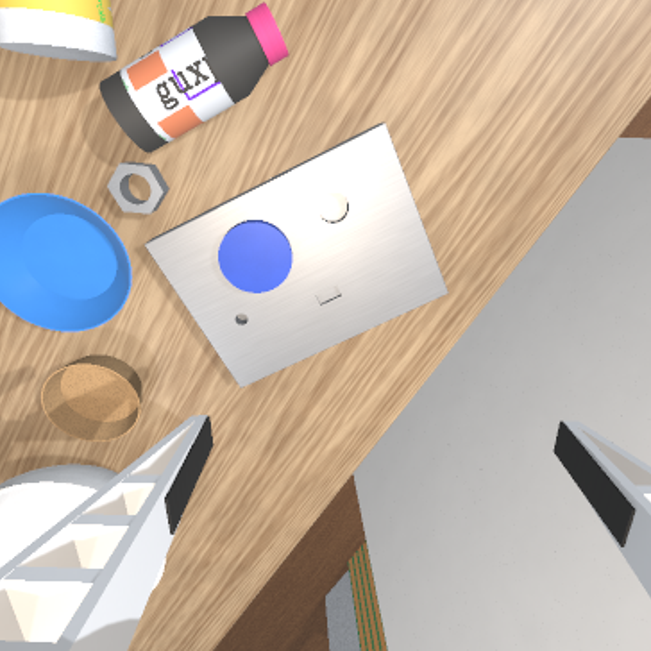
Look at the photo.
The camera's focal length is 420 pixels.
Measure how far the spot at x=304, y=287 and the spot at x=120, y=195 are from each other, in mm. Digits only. 143
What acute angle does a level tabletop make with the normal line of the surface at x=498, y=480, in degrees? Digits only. 0
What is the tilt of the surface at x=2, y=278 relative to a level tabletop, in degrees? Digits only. 53
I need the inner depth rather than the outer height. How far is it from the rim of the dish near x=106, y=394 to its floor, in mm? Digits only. 19
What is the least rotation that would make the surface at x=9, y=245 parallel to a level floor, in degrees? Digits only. 49
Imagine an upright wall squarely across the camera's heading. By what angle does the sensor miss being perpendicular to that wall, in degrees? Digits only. 26
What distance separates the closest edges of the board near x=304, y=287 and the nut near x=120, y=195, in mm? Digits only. 16
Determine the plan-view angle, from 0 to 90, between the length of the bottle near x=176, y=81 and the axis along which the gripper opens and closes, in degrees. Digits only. 27
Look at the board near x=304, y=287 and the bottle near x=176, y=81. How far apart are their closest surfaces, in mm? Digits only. 50
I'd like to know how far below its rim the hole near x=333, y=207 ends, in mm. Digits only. 7
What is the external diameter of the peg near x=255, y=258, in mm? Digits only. 53
